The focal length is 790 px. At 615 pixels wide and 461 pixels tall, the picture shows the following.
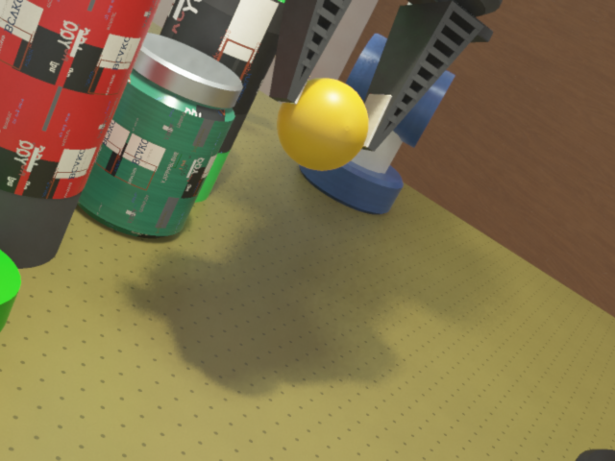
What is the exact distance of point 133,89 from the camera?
43.1 cm

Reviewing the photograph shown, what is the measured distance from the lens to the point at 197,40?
0.50m

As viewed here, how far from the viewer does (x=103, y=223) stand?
460 millimetres

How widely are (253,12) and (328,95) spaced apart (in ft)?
0.63

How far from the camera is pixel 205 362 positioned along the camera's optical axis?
0.39 meters

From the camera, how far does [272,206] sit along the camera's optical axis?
24.47 inches

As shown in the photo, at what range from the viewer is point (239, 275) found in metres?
0.49

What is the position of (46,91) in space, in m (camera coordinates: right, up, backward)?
(-0.112, 0.060, -0.338)

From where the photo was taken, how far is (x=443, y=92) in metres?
0.68

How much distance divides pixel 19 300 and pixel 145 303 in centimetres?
6.8

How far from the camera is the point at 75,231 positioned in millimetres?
438

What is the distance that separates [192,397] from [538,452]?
0.22m

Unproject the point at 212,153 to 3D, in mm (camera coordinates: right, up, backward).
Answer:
(-55, 45, -462)

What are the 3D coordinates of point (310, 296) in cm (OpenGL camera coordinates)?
(0.2, -4.2, -50.9)

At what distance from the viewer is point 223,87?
1.441 ft
